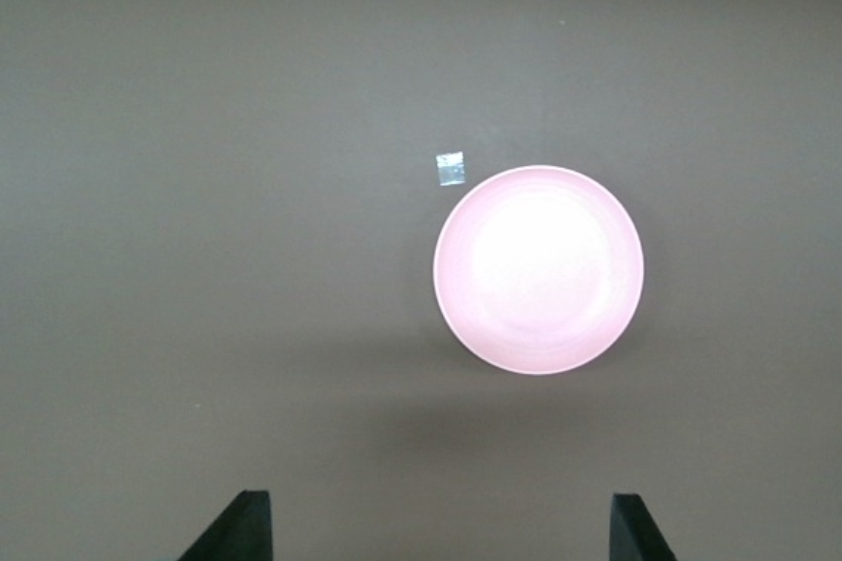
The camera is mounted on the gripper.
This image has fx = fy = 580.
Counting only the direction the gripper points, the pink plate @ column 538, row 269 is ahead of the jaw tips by 39.7 cm.
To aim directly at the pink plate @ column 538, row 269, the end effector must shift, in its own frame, up.
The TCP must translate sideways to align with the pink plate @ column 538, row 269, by 6.7 cm to the right.
